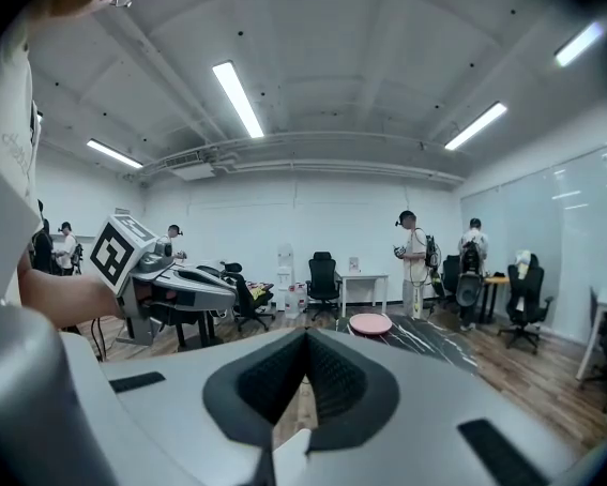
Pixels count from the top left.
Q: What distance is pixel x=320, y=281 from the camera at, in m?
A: Approx. 2.888 m
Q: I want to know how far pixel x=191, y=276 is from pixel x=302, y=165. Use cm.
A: Approx. 300.8 cm
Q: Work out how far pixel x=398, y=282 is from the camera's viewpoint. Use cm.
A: Approx. 295.6 cm
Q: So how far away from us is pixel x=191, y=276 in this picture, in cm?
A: Approx. 21.0 cm
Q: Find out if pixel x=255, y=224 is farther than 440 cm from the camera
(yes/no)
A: No
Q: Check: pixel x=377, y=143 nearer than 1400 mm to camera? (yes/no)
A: No
